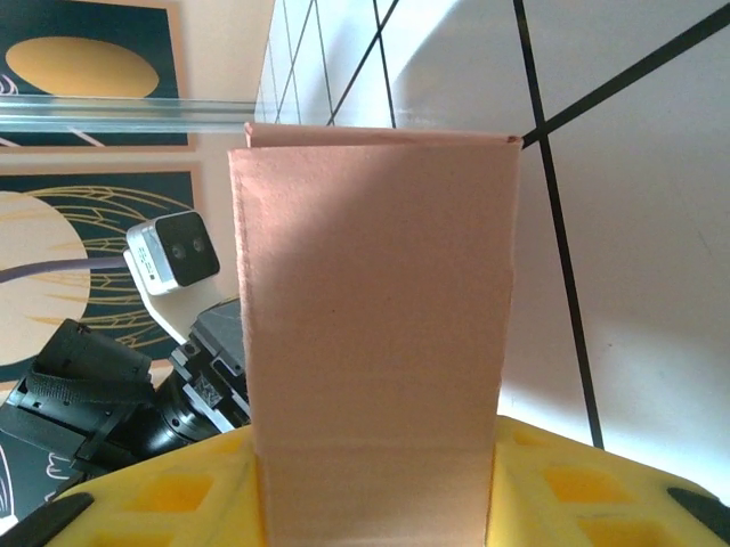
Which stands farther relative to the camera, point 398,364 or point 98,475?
point 98,475

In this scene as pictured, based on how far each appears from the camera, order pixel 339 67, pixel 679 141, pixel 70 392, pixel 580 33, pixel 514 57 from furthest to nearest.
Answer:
pixel 339 67, pixel 70 392, pixel 514 57, pixel 580 33, pixel 679 141

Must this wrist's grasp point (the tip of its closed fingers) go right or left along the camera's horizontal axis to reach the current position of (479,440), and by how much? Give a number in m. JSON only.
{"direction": "right", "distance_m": 0.017}

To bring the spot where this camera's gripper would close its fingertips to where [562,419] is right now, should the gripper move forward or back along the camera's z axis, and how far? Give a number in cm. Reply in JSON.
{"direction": "forward", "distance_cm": 4.6}

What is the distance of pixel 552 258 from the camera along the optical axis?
13.6cm

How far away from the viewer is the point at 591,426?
12.8cm

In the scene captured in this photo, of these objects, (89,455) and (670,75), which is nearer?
(670,75)

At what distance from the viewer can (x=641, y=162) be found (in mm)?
105

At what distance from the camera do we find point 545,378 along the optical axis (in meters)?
0.144

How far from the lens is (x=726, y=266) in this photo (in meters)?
0.090

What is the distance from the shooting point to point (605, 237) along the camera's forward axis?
0.117 meters

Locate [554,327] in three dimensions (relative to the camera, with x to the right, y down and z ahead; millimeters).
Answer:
(58, 15, 138)

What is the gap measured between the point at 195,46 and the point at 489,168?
0.660 metres

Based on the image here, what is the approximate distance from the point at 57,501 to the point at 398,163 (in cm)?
6.8

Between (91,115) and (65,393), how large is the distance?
0.596 metres

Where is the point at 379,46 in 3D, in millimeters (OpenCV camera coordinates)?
(8, -124, 238)

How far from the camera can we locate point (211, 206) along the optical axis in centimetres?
75.7

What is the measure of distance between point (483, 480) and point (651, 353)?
59 mm

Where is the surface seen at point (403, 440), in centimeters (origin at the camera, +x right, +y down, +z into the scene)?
(0.7, 2.8, 7.6)

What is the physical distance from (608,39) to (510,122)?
0.040 meters

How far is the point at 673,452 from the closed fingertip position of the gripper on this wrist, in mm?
72

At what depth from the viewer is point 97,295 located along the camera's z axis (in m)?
0.692

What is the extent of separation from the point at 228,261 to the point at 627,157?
703 mm

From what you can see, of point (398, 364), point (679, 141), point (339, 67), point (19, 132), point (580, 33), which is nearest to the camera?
point (398, 364)

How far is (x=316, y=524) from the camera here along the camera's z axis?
81 mm

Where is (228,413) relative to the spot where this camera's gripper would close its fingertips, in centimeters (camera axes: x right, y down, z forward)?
(-7.5, 3.8, 14.7)
